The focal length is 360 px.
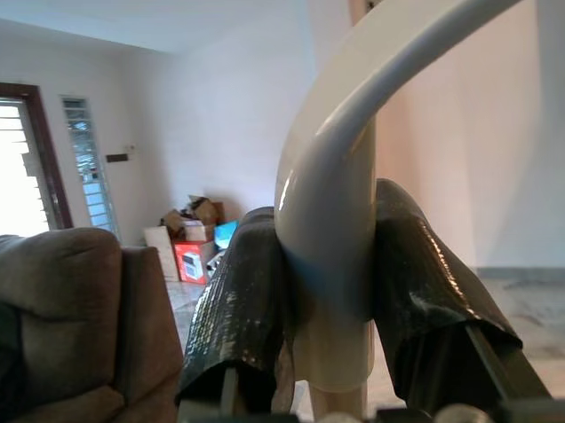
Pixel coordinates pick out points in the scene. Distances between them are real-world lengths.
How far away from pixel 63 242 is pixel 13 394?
34.6 cm

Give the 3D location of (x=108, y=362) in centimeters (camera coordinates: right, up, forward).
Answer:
(-42.6, -37.0, 87.9)

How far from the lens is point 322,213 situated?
0.065 meters

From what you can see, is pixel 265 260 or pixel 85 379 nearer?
pixel 265 260

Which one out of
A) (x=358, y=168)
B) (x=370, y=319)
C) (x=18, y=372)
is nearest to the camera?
(x=358, y=168)

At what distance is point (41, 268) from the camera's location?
2.843ft

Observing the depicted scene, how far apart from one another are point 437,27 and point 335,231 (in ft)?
0.162

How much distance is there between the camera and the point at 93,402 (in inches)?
32.73

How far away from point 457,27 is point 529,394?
79 mm

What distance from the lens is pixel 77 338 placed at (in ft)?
2.762

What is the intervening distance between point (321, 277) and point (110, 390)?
3.251 ft

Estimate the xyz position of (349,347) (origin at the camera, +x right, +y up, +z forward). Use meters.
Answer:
(0.016, -0.033, 0.089)

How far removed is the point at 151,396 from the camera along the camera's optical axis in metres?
0.919

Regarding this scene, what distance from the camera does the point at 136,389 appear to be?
89.9 centimetres

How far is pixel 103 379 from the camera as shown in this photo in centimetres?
87.0

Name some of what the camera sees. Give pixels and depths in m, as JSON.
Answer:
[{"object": "curved dustpan handle", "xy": [339, 220], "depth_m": 0.065}]

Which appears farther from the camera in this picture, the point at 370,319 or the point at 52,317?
the point at 52,317

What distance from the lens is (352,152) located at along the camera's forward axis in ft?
0.197
